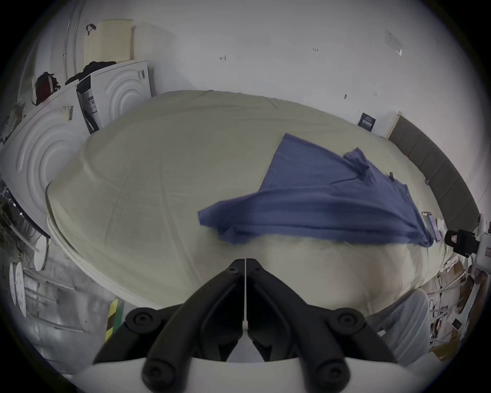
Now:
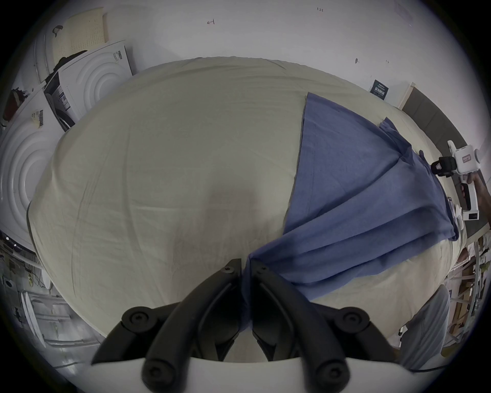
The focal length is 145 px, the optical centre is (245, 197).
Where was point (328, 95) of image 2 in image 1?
[305, 133]
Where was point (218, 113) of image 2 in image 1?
[221, 146]
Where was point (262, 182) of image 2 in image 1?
[241, 187]
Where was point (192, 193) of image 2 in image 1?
[203, 189]
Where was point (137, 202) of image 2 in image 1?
[168, 191]
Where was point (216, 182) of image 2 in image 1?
[216, 185]
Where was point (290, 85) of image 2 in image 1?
[275, 126]
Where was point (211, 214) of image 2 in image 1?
[212, 200]
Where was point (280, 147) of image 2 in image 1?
[255, 170]
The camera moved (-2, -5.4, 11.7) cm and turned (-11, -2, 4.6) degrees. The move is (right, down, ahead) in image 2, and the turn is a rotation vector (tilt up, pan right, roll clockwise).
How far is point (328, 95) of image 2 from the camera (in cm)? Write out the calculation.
In image 1: (305, 133)
Lens distortion: too large to triangulate
Estimated depth: about 29.8 cm
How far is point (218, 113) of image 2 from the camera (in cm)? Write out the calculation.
In image 1: (221, 146)
Lens distortion: too large to triangulate
Estimated depth: about 20.6 cm
